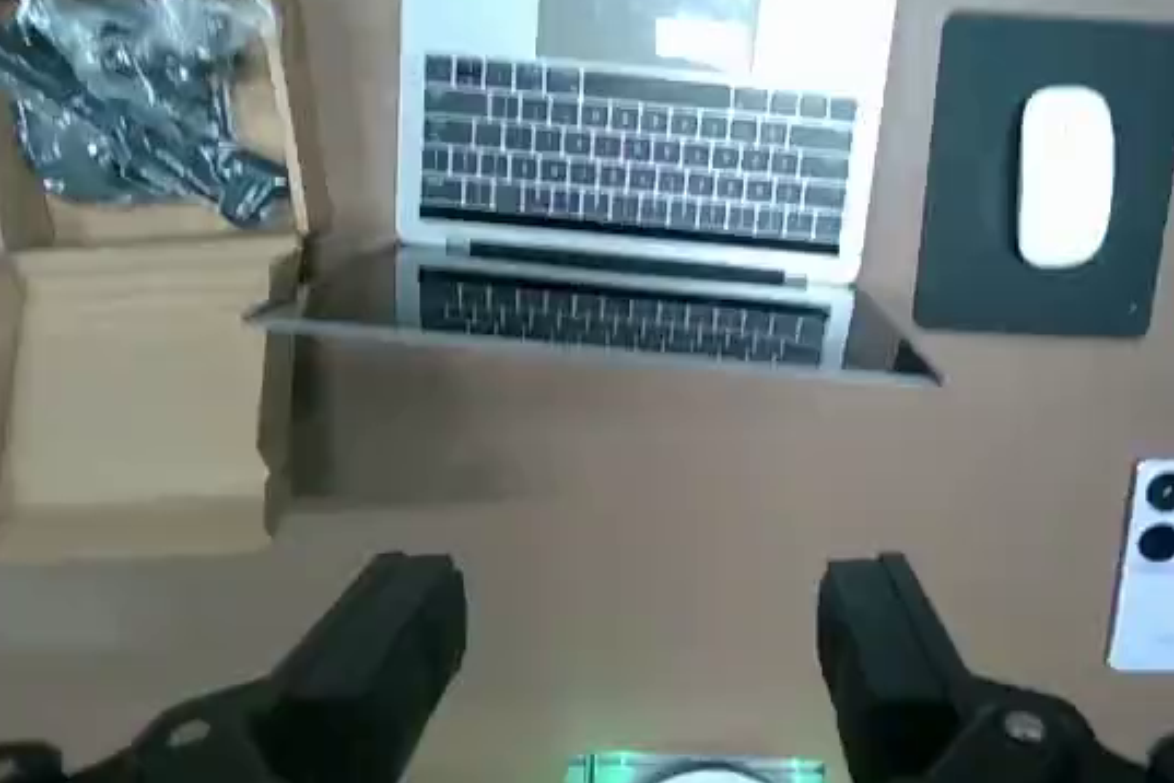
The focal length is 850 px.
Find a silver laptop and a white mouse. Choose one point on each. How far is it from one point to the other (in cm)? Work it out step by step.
Silver laptop: at (648, 138), depth ~ 53.9 cm
White mouse: at (1063, 171), depth ~ 52.7 cm
Offset across the image ~ 26.1 cm
Depth offset = 53.9 - 52.7 = 1.2 cm
Distance = sqrt(offset across the image**2 + depth offset**2) = sqrt(26.1**2 + 1.2**2) = 26.1 cm
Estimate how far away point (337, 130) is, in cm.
54.1
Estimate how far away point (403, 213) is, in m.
0.55
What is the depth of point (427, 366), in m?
0.57
